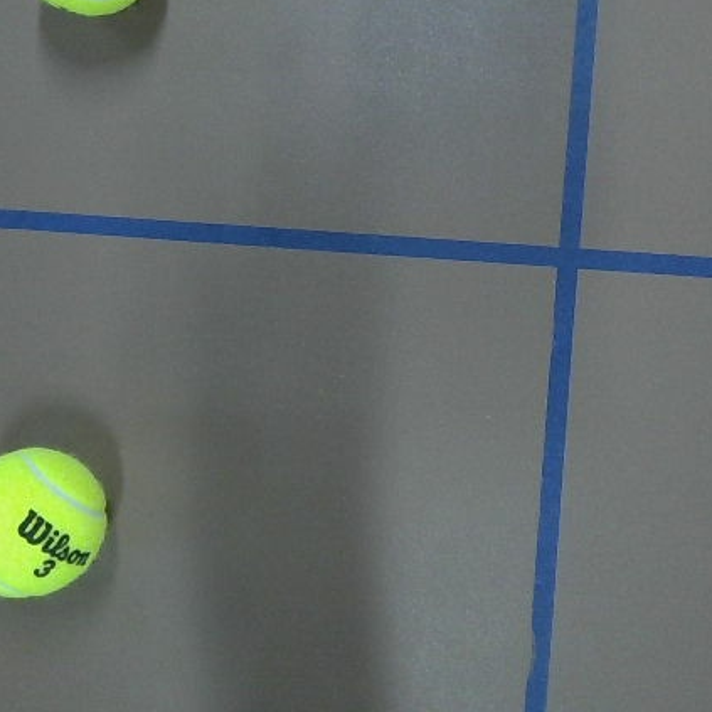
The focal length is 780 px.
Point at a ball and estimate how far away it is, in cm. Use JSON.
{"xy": [29, 510], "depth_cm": 34.0}
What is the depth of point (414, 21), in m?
0.398
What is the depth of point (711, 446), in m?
0.377
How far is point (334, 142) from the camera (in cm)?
39.9
